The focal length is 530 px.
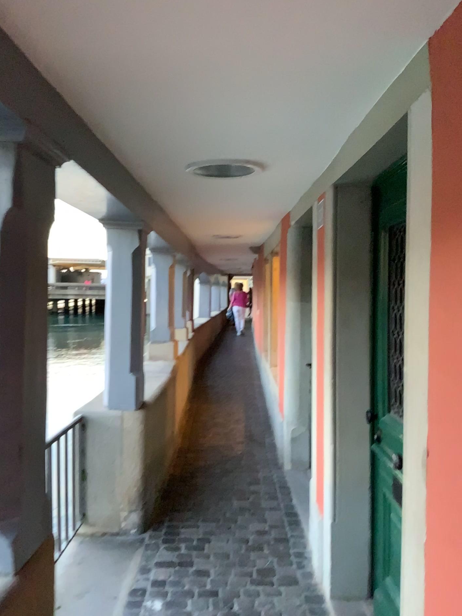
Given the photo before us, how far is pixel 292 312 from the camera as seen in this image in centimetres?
431

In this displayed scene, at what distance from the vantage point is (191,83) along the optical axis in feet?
4.80

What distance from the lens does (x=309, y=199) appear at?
3.45 meters

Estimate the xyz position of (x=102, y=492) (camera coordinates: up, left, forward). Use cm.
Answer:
(-111, 78, 320)

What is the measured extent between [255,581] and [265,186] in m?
2.16

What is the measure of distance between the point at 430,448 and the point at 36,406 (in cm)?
99

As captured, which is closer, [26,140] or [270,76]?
[26,140]

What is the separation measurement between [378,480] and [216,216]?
9.02 ft

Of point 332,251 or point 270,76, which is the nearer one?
point 270,76

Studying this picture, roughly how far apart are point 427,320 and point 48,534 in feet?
3.98

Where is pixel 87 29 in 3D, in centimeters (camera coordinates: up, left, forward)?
(61, 31, 114)

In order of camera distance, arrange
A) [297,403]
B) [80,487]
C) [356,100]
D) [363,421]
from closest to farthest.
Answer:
[356,100] < [363,421] < [80,487] < [297,403]

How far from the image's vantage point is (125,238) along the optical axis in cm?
318

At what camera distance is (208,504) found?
3.50 meters

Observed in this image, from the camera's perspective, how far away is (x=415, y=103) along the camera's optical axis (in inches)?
53.2

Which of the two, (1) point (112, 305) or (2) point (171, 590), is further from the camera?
(1) point (112, 305)

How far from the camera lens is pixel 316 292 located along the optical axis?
404 cm

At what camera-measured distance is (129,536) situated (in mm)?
3120

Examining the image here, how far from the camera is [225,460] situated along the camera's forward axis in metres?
4.26

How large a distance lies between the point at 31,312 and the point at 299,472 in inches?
123

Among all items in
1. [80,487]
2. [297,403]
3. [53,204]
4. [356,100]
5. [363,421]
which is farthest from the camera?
[297,403]

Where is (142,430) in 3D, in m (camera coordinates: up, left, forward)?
(-0.77, 0.56, 3.32)

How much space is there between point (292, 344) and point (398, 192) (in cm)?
226
